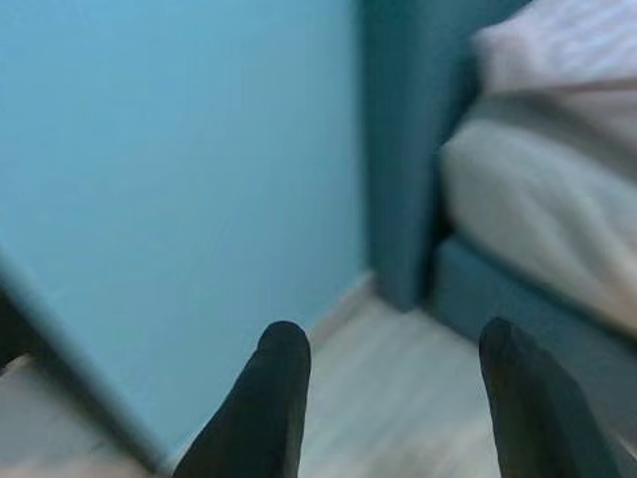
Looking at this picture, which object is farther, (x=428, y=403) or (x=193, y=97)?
(x=428, y=403)

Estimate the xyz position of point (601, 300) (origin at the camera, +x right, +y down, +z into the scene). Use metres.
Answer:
(0.313, 0.068, 0.584)

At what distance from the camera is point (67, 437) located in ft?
2.782

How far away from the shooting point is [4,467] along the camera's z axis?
825 mm

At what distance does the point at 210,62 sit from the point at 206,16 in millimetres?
39

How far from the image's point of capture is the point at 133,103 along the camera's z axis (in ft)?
1.495

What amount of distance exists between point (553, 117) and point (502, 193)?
0.099 metres

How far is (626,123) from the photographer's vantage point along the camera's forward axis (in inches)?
18.98

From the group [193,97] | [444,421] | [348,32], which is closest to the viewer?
[193,97]

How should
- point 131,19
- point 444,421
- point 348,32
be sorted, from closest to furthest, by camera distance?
point 131,19 → point 348,32 → point 444,421

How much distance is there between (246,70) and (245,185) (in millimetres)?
126

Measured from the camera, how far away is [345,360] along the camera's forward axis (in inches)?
34.81

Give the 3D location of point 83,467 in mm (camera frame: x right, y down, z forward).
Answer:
(-345, 338, 812)

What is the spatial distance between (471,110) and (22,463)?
0.810 metres

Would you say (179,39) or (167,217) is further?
(167,217)

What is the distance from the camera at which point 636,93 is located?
465mm

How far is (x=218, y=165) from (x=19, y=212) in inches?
7.42

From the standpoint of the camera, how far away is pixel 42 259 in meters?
0.461

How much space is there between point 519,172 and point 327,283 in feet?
1.212

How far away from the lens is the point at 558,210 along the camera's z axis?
1.848ft

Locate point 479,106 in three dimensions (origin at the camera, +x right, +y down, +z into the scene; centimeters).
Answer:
(18.4, -15.2, 62.0)

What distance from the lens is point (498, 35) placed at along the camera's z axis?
21.34 inches

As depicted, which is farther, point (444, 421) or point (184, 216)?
point (444, 421)
